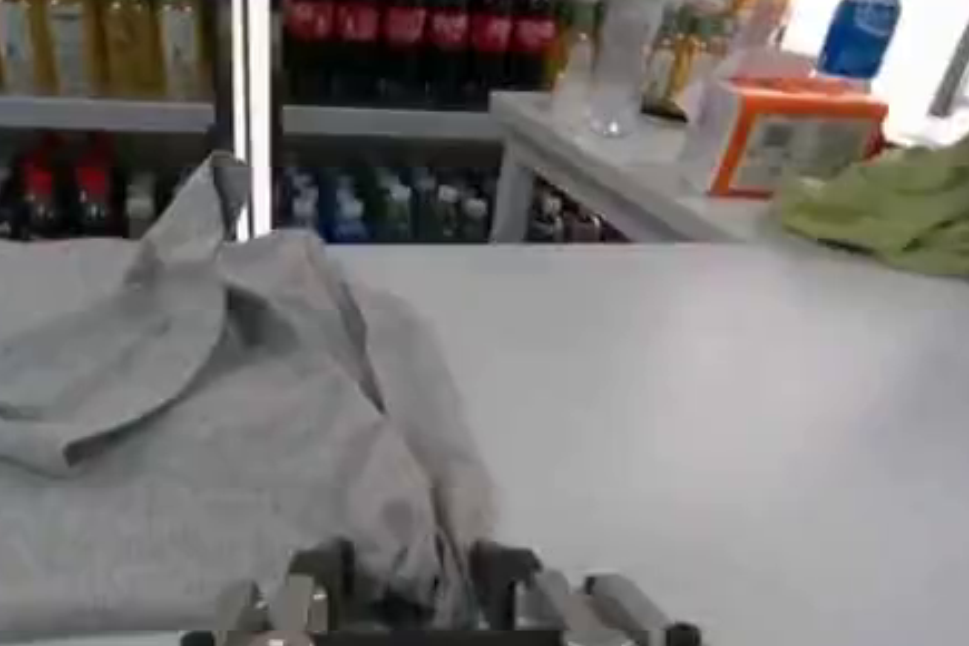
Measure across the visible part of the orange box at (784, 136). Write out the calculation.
True span: about 16.7 cm
Edges: (687, 136), (881, 136)
Span in the image = 881 - 687 = 194 px
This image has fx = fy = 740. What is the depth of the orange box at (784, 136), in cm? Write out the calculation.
Distance from the camera = focal length * true span / span in the image = 740 * 16.7 / 194 = 63.7 cm
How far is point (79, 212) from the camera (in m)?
1.117
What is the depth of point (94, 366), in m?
0.282
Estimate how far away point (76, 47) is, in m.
1.001
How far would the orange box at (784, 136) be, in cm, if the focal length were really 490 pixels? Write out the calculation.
Distance from the camera = focal length * true span / span in the image = 490 * 16.7 / 194 = 42.2 cm
